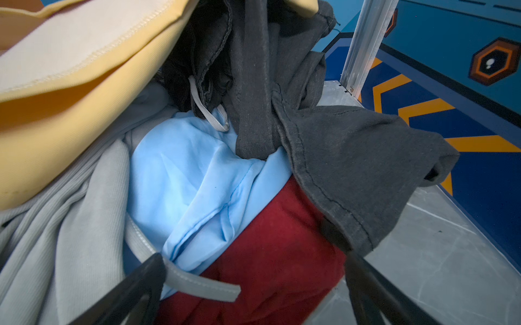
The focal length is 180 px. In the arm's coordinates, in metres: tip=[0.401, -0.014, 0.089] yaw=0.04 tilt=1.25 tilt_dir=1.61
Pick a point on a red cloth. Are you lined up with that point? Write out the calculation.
Red cloth: pixel (283, 262)
Spot straight below the gripper: (253, 280)
Gap right in the image ≈ 0.021 m
Gap up in the image ≈ 0.011 m
Image right, in the arm's axes = (cos(yaw), sin(yaw)) = (cos(0.04), sin(0.04)) = (0.999, 0.040)
Image up, in the arm's axes = (-sin(yaw), cos(yaw)) = (-0.040, 0.999)
Move = gap right · image right + gap up · image up = 0.021 · (0.999, 0.040) + 0.011 · (-0.040, 0.999) = (0.021, 0.012) m
Goal = tip + move = (0.401, -0.014) + (0.021, 0.012) = (0.422, -0.002) m
Distance to move = √(0.021² + 0.012²) = 0.024 m
Lined up (within 0.02 m)? 0.024 ≥ 0.02, so no
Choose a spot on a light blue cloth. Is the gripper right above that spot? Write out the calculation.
Light blue cloth: pixel (199, 192)
Spot straight below the gripper: (253, 280)
Gap right in the image ≈ -0.035 m
Gap up in the image ≈ 0.038 m
Image right, in the arm's axes = (cos(yaw), sin(yaw)) = (cos(0.04), sin(0.04)) = (0.999, 0.040)
Image up, in the arm's axes = (-sin(yaw), cos(yaw)) = (-0.040, 0.999)
Move = gap right · image right + gap up · image up = -0.035 · (0.999, 0.040) + 0.038 · (-0.040, 0.999) = (-0.036, 0.037) m
Goal = tip + move = (0.401, -0.014) + (-0.036, 0.037) = (0.365, 0.023) m
Distance to move = √((-0.036)² + 0.037²) = 0.052 m
Lined up (within 0.02 m)? 0.052 ≥ 0.02, so no
